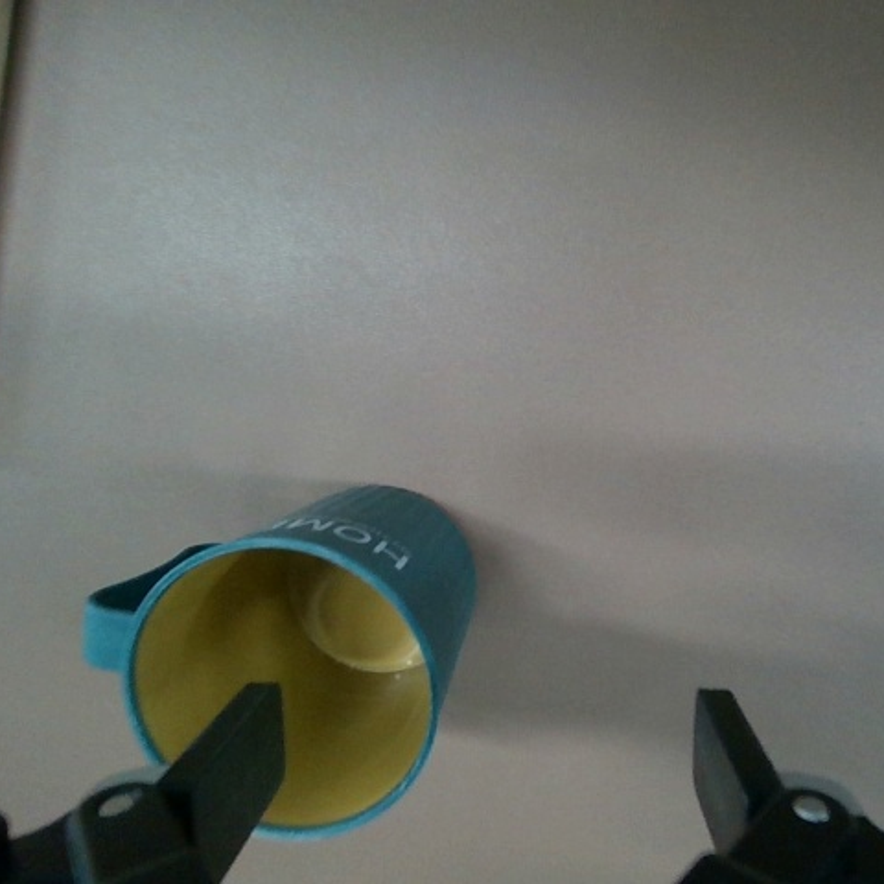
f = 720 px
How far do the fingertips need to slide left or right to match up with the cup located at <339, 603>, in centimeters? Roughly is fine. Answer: 7 left
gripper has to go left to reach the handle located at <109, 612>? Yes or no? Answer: Yes
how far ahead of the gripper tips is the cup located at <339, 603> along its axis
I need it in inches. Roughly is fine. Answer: 4
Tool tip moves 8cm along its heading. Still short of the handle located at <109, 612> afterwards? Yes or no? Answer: No
